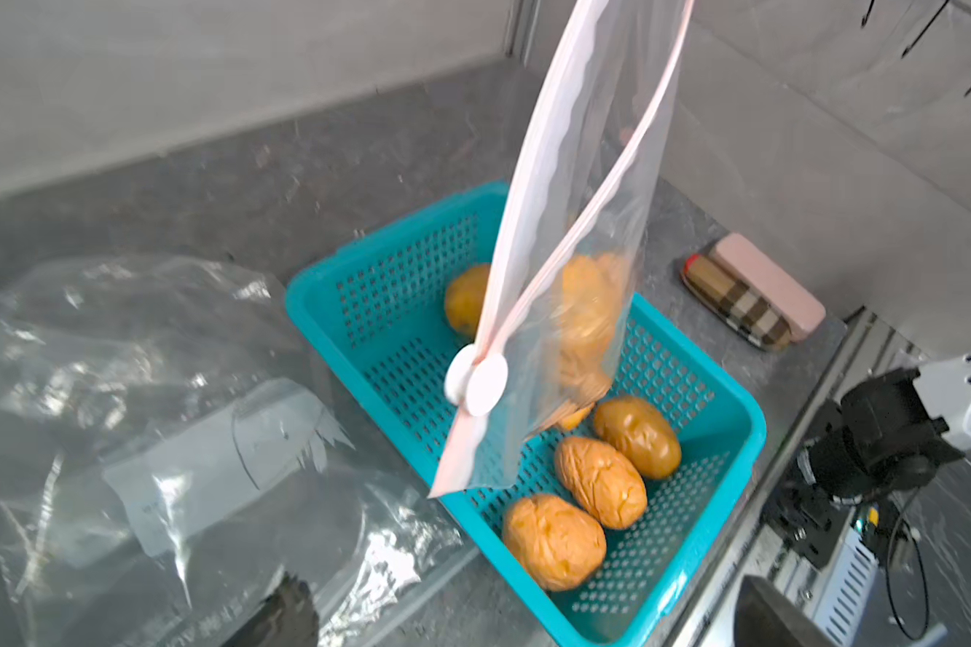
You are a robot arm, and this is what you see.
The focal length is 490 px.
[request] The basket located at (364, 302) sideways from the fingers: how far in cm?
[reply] 14.9 to the left
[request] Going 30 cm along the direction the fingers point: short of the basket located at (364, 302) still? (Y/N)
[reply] Y.
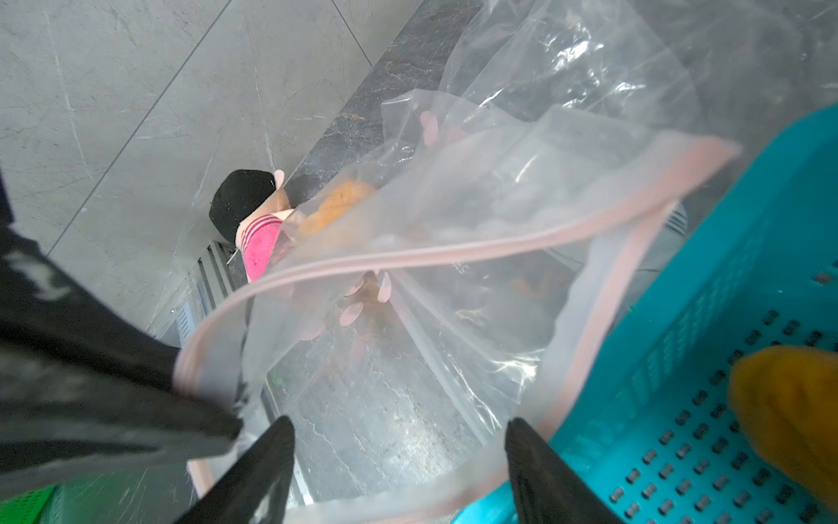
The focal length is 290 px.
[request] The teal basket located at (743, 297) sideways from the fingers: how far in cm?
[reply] 20.6 to the right
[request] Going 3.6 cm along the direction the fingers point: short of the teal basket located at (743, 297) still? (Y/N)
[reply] Y.
